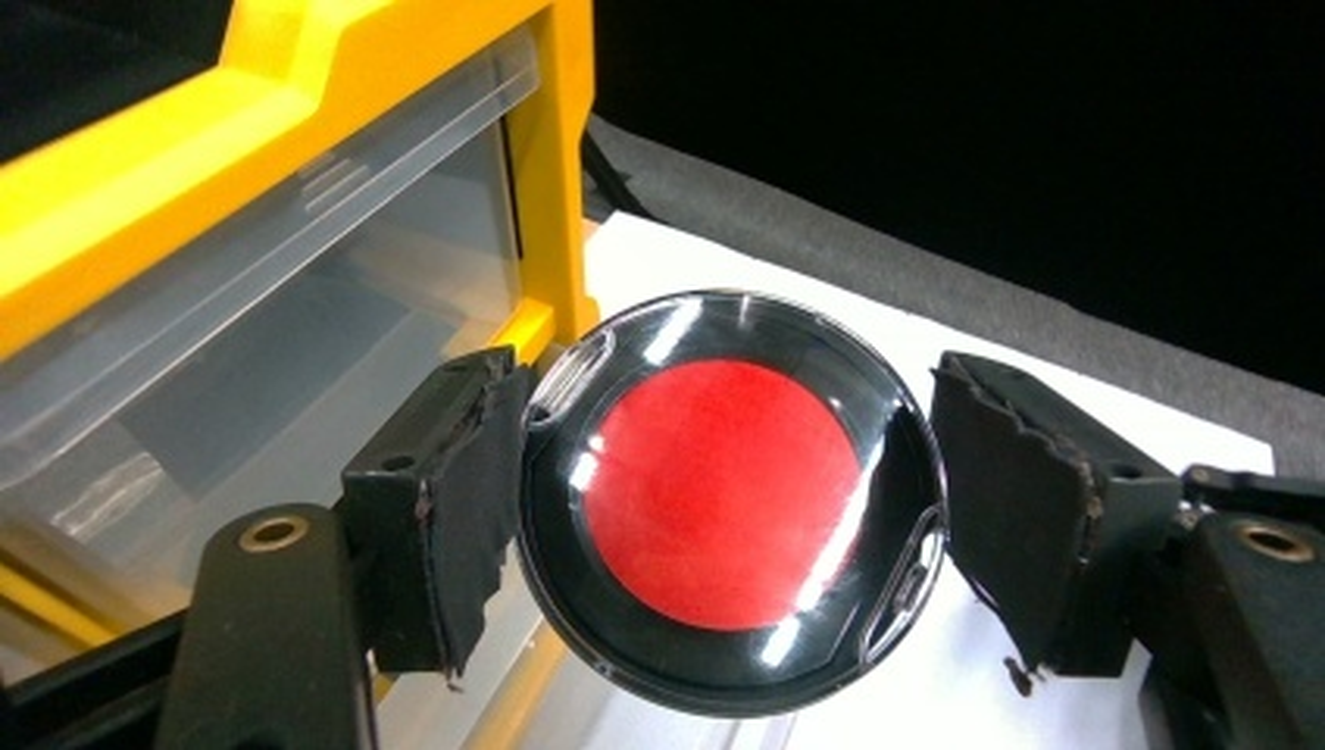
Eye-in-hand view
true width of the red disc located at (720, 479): 3.4 centimeters
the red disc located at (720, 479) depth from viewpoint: 8.6 centimeters
